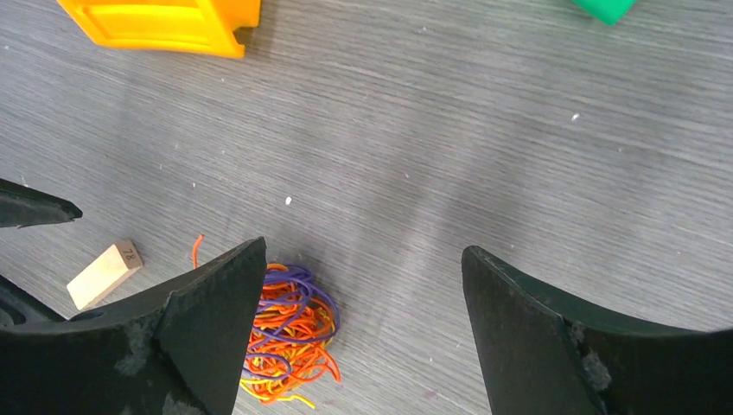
Suppose the lens faces south horizontally: is the small wooden block at pixel [117, 263] more to the east or west of the image centre?

East.

Suppose the small wooden block at pixel [117, 263] gets nudged to the right in the picture; would it end up more centred?

Yes.

